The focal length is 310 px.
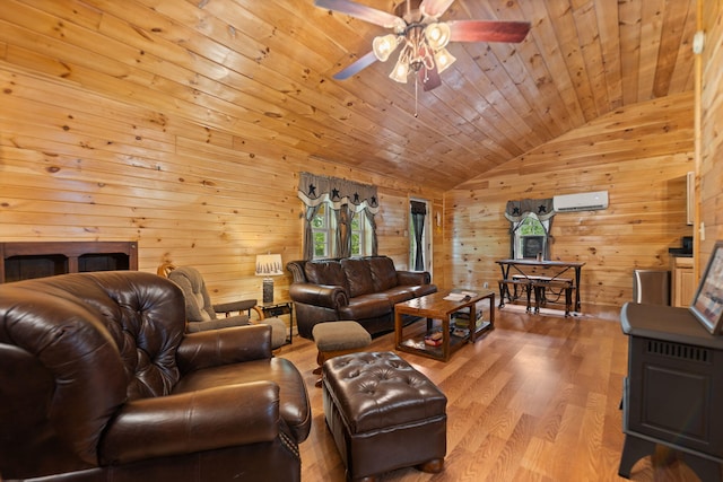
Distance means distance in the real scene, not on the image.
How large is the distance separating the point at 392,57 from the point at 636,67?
3.57 metres

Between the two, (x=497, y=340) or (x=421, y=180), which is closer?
(x=497, y=340)

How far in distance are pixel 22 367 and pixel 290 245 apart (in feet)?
10.9

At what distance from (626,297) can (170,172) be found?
696 centimetres

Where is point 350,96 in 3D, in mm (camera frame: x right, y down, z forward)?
(-116, -1566, 3305)

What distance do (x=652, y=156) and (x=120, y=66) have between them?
711cm

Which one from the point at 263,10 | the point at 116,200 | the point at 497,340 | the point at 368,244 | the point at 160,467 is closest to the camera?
the point at 160,467

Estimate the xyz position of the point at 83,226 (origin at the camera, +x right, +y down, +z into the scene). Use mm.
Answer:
(-2284, -120, 2504)

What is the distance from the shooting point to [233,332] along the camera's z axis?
184 cm

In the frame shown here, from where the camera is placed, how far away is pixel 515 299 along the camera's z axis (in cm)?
566

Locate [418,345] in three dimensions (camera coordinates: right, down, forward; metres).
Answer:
(0.61, 1.12, 3.27)

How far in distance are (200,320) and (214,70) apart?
2074 millimetres

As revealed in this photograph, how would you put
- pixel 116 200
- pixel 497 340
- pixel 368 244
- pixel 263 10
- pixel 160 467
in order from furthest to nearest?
pixel 368 244 → pixel 497 340 → pixel 116 200 → pixel 263 10 → pixel 160 467

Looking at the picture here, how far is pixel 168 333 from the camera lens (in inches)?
64.9

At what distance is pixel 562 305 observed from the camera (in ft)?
17.7

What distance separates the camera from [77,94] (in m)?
2.43

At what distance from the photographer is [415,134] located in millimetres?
4398

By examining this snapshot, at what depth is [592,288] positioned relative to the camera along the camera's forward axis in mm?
5508

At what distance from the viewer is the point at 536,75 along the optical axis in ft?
11.9

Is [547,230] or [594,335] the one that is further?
[547,230]

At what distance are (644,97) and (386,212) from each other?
4.50m

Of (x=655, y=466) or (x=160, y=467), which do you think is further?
(x=655, y=466)

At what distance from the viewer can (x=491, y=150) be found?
5.59 metres
